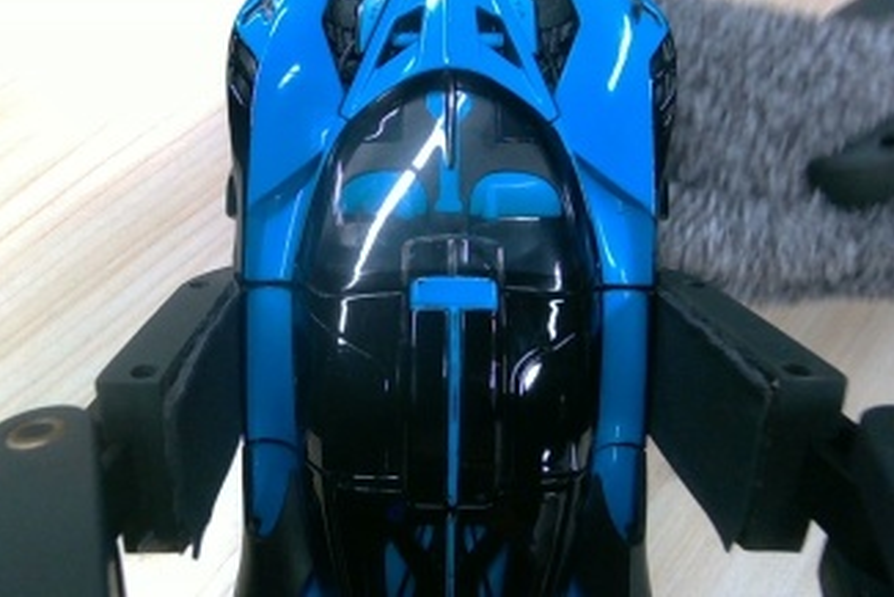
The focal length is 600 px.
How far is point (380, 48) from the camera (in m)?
0.082
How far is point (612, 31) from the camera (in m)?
0.081
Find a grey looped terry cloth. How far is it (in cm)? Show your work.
Position in the image: (793, 81)
Edge pixels: (799, 15), (799, 298)
Size in pixels = 298 - 15 = 283 px
Real size: about 5.4 cm
Depth = focal length * real size / size in pixels = 600 * 5.4 / 283 = 11.4 cm
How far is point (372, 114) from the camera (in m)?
0.081
